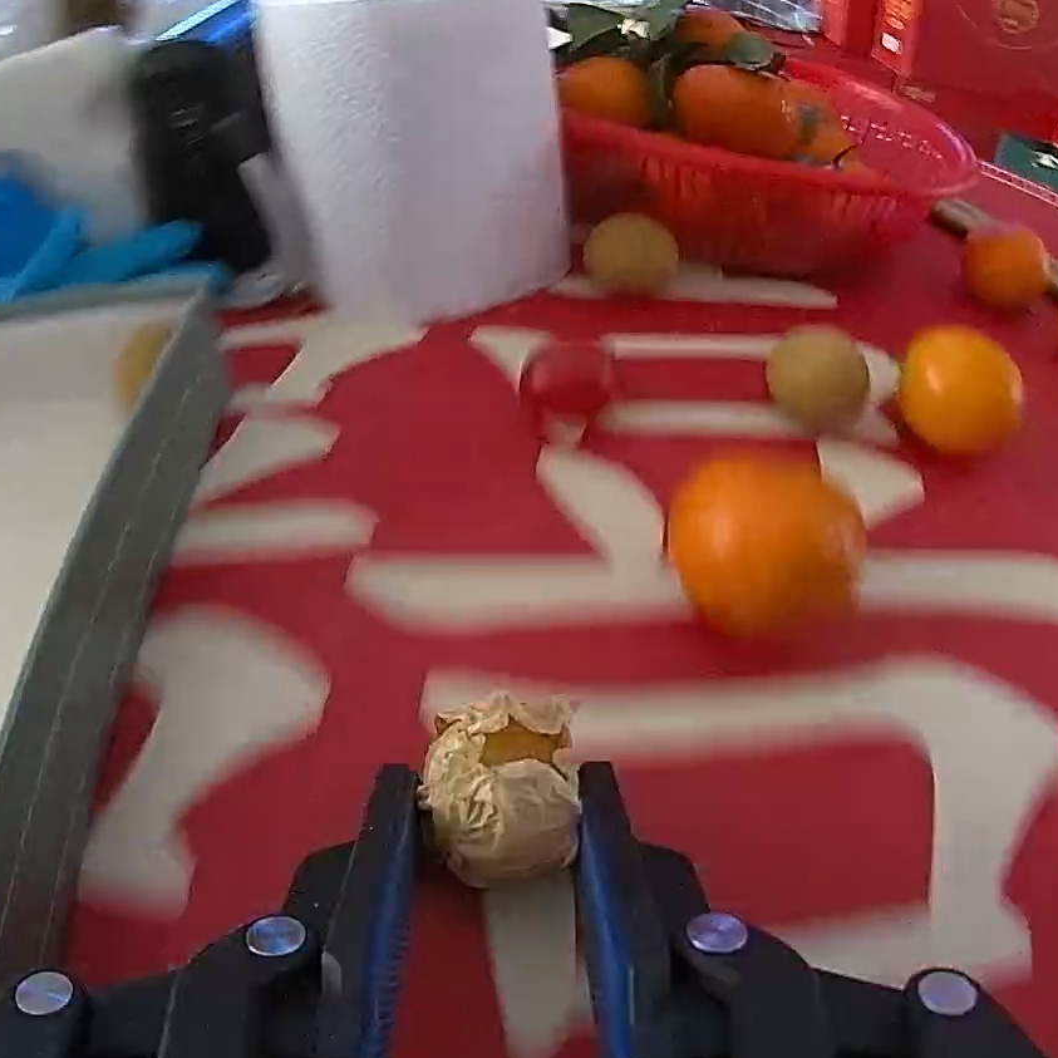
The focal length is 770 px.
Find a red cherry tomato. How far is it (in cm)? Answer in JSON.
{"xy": [569, 382], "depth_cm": 17.5}
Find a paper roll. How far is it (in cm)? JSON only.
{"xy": [408, 87], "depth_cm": 16.0}
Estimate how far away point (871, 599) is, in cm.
15.3
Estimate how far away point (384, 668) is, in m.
0.147
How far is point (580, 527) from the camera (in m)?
0.167
